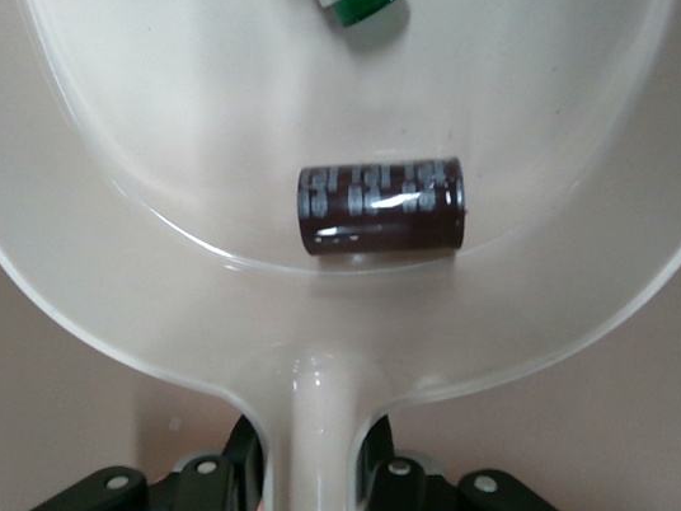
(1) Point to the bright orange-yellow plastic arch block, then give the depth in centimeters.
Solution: not in view
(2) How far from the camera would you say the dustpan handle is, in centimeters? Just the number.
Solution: 13.8
